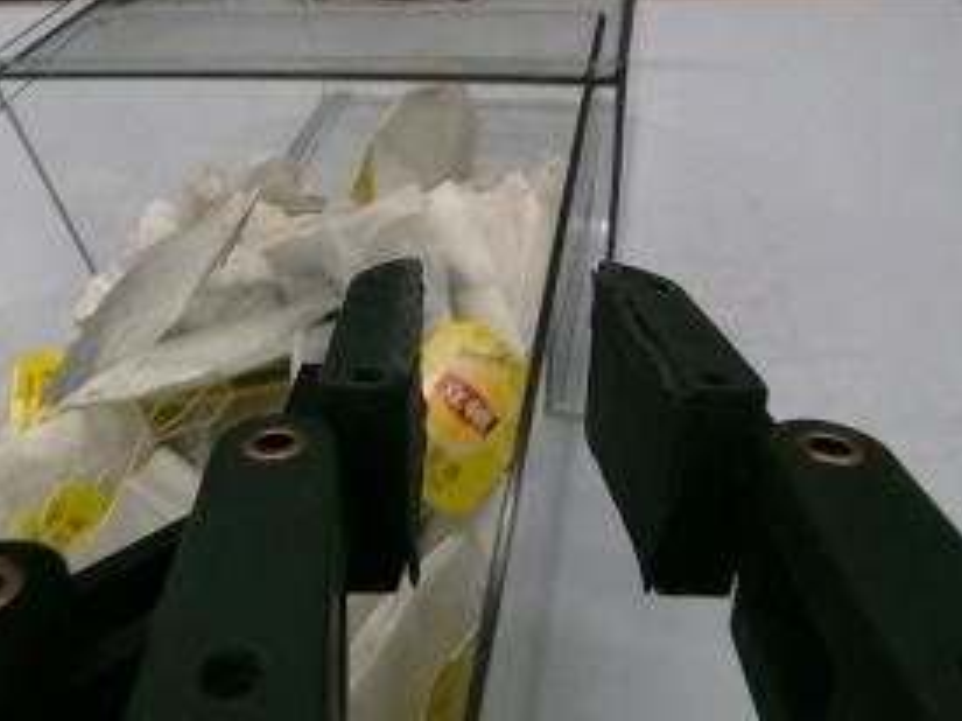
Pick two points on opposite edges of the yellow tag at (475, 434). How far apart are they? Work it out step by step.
Real size ≈ 3.5 cm
Edge pixels: (475, 323), (475, 502)
Apparent size = 502 − 323 = 179 px
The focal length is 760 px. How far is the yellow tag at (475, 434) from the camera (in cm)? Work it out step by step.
Depth = focal length × real size / apparent size = 760 × 3.5 / 179 = 14.9 cm
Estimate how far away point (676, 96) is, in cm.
35.9
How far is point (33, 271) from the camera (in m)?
0.31
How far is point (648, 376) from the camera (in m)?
0.08
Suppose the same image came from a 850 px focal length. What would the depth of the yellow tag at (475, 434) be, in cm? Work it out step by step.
Depth = focal length × real size / apparent size = 850 × 3.5 / 179 = 16.6 cm
